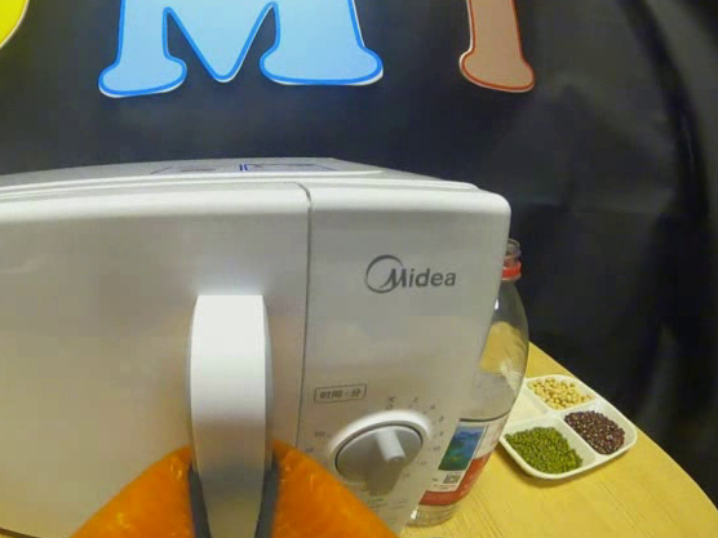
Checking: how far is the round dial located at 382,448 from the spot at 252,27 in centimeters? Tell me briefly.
52.0 centimetres or so.

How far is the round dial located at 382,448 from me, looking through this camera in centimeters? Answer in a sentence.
Its depth is about 14.2 centimetres.

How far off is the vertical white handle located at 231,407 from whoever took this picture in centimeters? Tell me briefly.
Looks like 9.9 centimetres.

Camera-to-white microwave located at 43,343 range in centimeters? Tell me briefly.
Approximately 10.2 centimetres.

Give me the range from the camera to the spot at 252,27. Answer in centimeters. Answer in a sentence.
The spot at 252,27 sits about 43.0 centimetres away.

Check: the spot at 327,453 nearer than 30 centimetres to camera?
yep

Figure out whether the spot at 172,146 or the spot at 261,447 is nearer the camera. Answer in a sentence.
The spot at 261,447 sits closer.

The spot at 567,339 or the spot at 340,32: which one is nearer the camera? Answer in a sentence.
The spot at 340,32 is closest.

